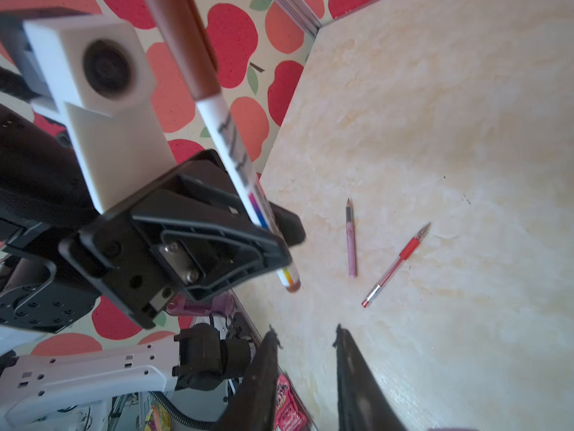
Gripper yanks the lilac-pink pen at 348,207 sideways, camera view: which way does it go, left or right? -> left
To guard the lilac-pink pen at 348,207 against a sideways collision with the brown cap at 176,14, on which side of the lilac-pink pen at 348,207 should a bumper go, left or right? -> left
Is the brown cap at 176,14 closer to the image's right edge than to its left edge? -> no
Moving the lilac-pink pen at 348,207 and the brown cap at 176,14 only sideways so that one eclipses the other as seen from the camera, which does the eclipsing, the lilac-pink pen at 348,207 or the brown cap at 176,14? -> the brown cap
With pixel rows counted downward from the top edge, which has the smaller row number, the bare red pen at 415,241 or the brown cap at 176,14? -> the brown cap
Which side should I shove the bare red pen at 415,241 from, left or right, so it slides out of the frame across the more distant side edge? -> right
